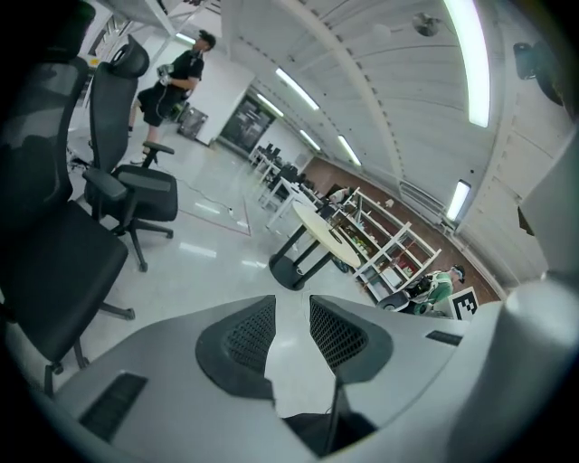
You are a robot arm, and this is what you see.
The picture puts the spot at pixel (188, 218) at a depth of 122 centimeters.
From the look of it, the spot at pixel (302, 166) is 615 centimeters from the camera.
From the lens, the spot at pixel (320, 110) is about 298 centimeters away.
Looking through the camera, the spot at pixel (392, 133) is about 191 centimeters away.
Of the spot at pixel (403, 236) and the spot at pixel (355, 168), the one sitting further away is the spot at pixel (355, 168).
